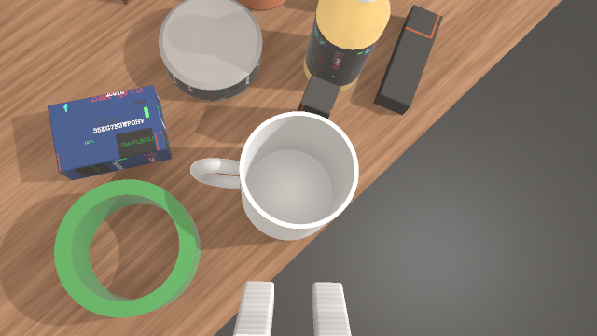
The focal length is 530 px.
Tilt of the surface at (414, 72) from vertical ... 90 degrees
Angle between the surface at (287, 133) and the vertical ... 0 degrees
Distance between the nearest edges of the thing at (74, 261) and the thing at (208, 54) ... 9 cm
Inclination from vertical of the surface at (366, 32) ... 24 degrees
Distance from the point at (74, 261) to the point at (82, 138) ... 9 cm
